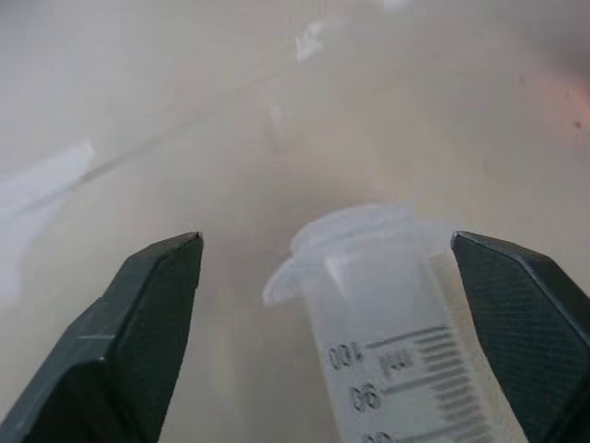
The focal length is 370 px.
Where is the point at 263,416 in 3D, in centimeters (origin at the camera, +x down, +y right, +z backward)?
(4.8, -0.8, -8.8)

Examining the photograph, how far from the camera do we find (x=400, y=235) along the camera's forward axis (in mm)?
112

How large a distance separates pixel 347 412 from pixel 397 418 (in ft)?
0.04

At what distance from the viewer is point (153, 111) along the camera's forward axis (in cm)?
14.9

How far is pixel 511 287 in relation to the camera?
7.4cm

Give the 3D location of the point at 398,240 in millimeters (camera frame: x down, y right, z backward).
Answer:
(6, 31, -111)

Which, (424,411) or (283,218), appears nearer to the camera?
(424,411)

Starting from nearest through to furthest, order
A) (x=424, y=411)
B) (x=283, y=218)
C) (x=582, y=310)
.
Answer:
(x=582, y=310) < (x=424, y=411) < (x=283, y=218)

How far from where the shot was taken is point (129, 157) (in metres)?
0.14

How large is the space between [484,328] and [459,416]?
0.96 inches

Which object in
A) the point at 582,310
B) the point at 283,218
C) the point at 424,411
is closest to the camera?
the point at 582,310

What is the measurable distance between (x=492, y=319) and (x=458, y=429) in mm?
30

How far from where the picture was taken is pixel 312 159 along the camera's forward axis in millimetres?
132

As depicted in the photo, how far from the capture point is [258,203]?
0.400 ft

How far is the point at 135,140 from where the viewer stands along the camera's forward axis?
143 millimetres

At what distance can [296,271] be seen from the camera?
0.356 feet

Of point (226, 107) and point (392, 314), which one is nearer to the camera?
point (392, 314)

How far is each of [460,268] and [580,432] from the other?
0.139 feet

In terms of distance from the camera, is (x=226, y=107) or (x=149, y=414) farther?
(x=226, y=107)

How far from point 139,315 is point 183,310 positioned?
18mm

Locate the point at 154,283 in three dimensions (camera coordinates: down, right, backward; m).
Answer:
(0.012, -0.027, -0.069)

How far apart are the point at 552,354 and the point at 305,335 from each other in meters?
0.06

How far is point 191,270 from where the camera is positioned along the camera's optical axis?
0.09m
